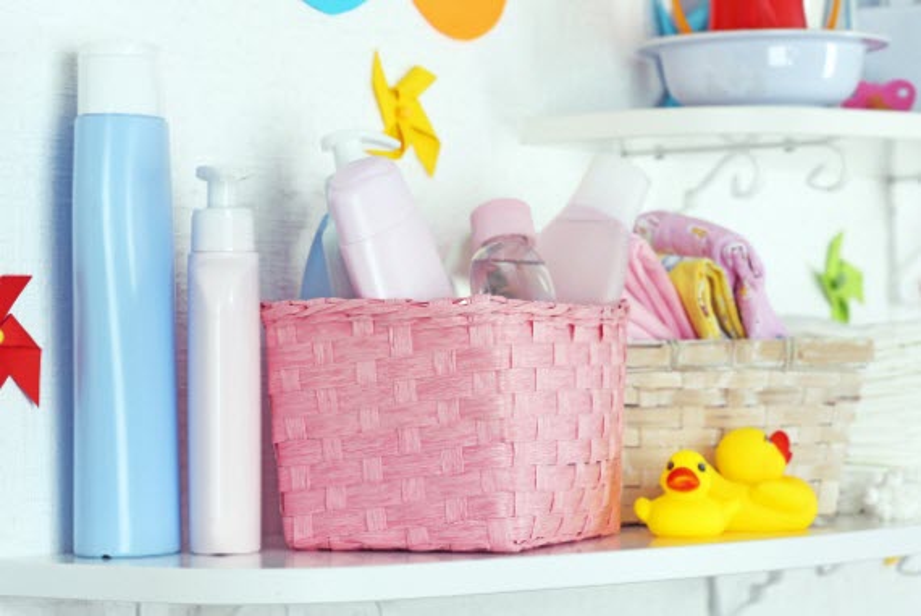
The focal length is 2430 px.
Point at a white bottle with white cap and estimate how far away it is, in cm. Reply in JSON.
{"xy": [225, 374], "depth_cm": 119.5}
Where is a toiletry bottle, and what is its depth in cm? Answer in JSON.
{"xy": [121, 311], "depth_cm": 118.4}
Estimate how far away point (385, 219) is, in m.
1.23
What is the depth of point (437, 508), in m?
1.21
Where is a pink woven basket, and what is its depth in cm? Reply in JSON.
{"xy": [446, 422], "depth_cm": 120.4}
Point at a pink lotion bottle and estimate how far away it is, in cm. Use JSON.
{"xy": [380, 223], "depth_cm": 122.4}
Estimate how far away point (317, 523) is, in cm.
123.0
